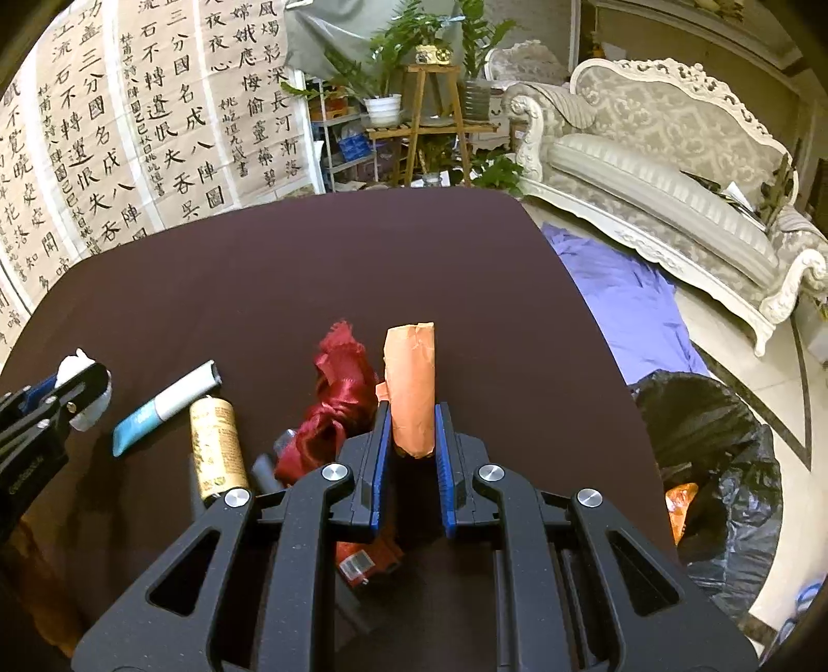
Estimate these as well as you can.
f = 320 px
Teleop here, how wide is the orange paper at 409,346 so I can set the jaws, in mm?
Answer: 22 mm, roughly.
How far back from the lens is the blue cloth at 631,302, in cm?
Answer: It's roughly 106.8 cm from the lens.
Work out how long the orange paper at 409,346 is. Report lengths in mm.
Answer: 48 mm, roughly.
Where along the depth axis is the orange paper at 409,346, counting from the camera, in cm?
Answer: 12.0 cm.
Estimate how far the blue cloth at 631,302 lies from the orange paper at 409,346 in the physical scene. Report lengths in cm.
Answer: About 129.3 cm apart.
